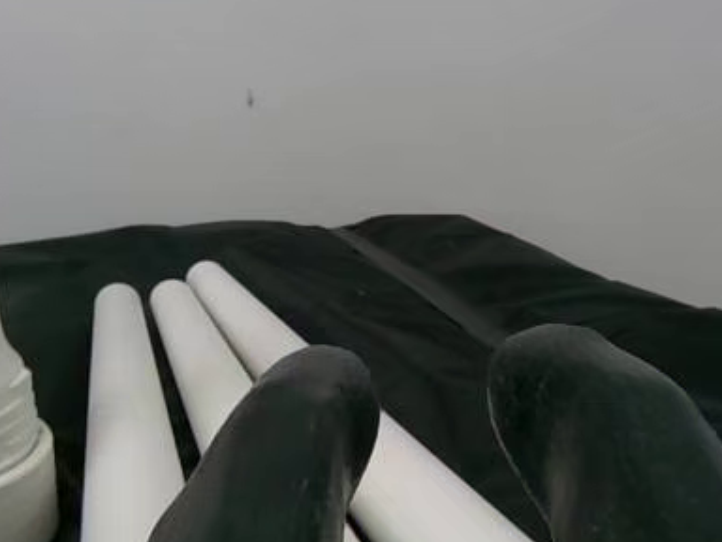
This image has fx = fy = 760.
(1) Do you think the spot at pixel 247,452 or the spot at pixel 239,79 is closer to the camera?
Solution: Looks like the spot at pixel 247,452.
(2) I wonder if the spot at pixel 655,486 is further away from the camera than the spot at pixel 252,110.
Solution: no
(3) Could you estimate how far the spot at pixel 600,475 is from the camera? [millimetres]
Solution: Close to 69 mm.
